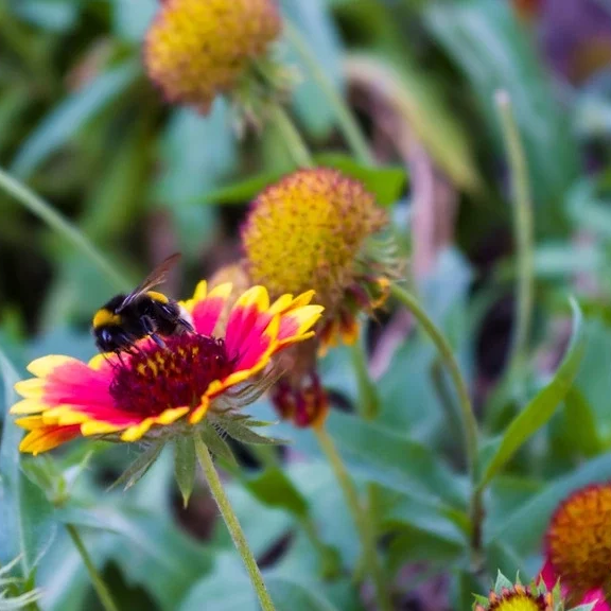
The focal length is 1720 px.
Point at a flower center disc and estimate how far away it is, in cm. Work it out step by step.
Position in the image: (170, 373)
Opposite edges: (112, 397), (225, 351)
Apparent size = sqrt((225 - 112)^2 + (397 - 351)^2) = 122 px
Real size ≈ 2.2 cm
Distance from the camera = focal length * real size / apparent size = 1720 * 2.2 / 122 = 31.0 cm
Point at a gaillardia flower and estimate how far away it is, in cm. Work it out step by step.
Position in the image: (164, 373)
Opposite edges: (22, 426), (319, 314)
Apparent size = sqrt((319 - 22)^2 + (426 - 314)^2) = 317 px
Real size ≈ 5.5 cm
Distance from the camera = focal length * real size / apparent size = 1720 * 5.5 / 317 = 29.8 cm
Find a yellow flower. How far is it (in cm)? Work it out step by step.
Position in the image: (319, 246)
Opposite edges: (279, 180), (358, 331)
Apparent size = sqrt((358 - 279)^2 + (331 - 180)^2) = 170 px
Real size ≈ 3.2 cm
Distance from the camera = focal length * real size / apparent size = 1720 * 3.2 / 170 = 32.4 cm
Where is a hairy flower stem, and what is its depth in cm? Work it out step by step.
Position in the image: (464, 409)
Opposite edges: (398, 284), (478, 556)
Apparent size = sqrt((478 - 398)^2 + (556 - 284)^2) = 284 px
Real size ≈ 5.7 cm
Distance from the camera = focal length * real size / apparent size = 1720 * 5.7 / 284 = 34.5 cm
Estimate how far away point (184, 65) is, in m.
0.377
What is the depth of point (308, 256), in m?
0.318
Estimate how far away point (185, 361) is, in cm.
30.8
